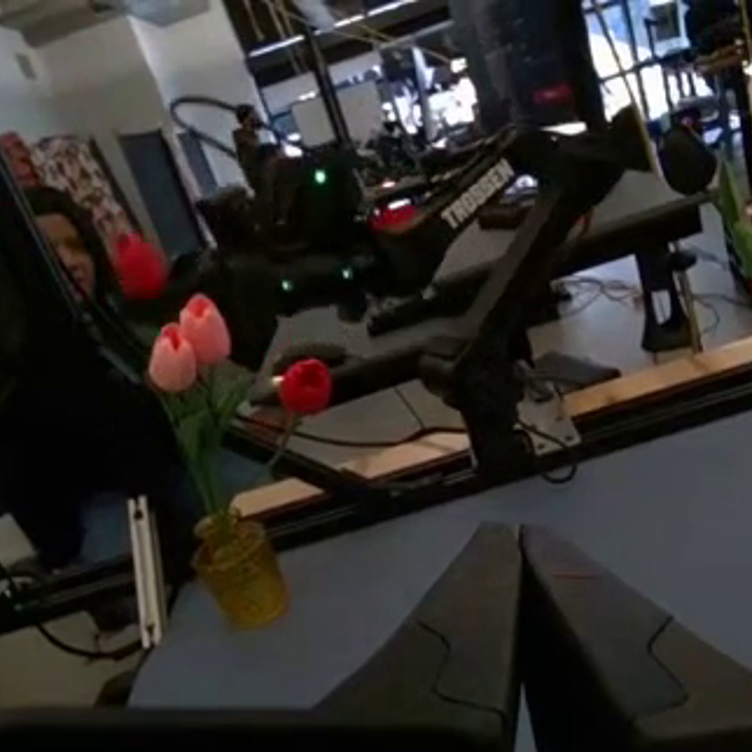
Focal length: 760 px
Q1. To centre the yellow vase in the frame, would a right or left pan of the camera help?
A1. left

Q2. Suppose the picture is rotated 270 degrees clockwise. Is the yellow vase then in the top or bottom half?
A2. bottom

